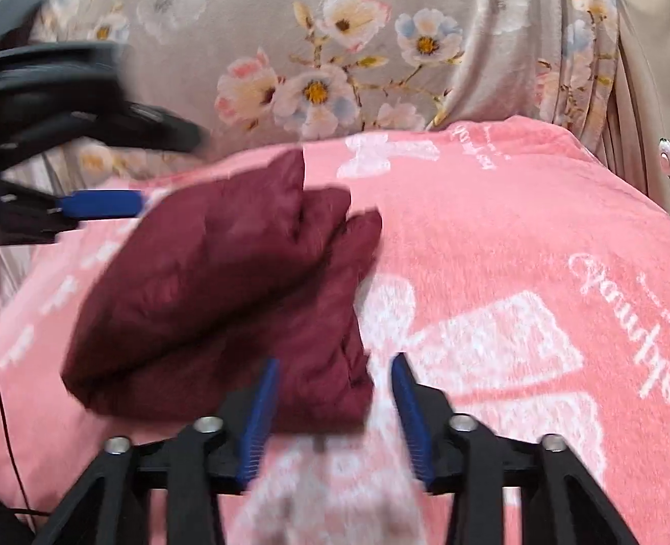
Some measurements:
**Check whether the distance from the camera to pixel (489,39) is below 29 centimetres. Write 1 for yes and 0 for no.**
0

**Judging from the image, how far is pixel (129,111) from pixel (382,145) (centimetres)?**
About 68.6 centimetres.

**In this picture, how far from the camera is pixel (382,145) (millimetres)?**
It's roughly 702 millimetres from the lens.

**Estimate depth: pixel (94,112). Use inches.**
About 2.9 inches.

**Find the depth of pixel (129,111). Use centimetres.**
About 8.7 centimetres.

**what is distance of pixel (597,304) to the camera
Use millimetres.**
206 millimetres, roughly.

